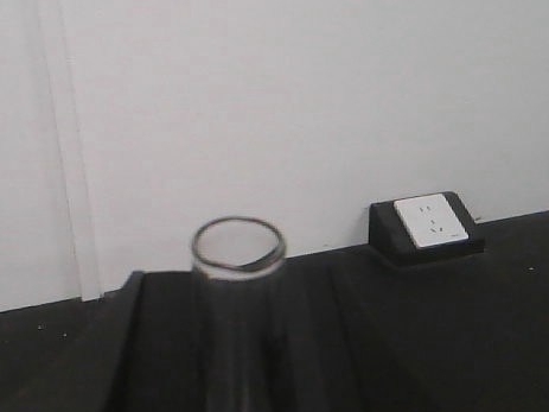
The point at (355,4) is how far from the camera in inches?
roughly 31.1 inches
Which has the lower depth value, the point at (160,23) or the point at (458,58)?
the point at (160,23)
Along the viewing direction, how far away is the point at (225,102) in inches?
roughly 30.6 inches
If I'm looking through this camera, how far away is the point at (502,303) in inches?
roughly 31.1 inches
